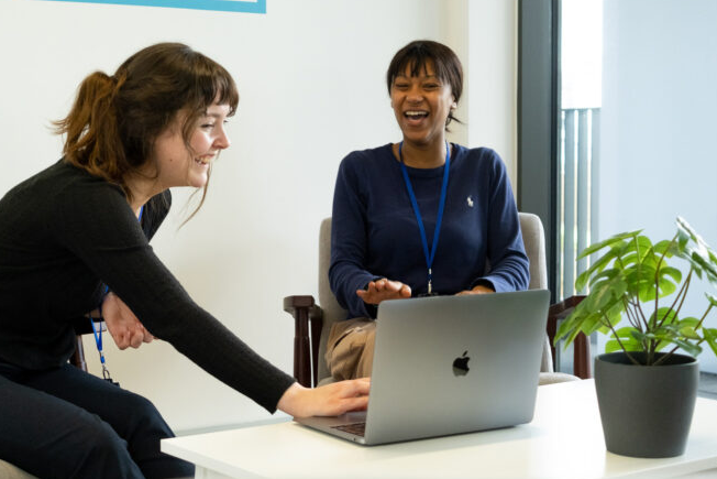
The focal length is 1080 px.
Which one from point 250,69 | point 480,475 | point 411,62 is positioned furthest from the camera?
point 250,69

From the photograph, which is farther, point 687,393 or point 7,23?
point 7,23

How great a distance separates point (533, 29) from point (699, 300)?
1.27m

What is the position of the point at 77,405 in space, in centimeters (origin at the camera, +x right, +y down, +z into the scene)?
(-60, 35, 227)

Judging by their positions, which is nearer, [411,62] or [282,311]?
[411,62]

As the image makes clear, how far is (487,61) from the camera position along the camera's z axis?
4.20 meters

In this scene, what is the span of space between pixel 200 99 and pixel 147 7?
1336 mm

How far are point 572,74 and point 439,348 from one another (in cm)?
268

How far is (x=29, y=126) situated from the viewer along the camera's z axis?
325 cm

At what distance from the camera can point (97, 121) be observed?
86.5 inches

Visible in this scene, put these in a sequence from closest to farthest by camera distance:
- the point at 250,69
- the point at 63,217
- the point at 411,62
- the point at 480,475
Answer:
the point at 480,475, the point at 63,217, the point at 411,62, the point at 250,69

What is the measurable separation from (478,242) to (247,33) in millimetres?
1198

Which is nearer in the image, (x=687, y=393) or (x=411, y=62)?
(x=687, y=393)

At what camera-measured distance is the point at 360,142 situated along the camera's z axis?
3.99 m

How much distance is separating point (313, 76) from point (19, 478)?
2.14 meters

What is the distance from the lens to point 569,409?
6.66 feet

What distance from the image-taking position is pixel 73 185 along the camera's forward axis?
208 centimetres

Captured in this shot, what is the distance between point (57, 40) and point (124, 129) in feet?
4.03

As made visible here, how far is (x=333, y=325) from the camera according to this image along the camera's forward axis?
296 centimetres

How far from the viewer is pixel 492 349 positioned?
1.71 metres

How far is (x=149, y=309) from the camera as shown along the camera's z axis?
1.99 metres

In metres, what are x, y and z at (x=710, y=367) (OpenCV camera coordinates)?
(1.12, 0.41, 3.54)

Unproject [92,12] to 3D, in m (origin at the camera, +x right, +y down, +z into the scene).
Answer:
(-0.83, -0.71, 3.34)
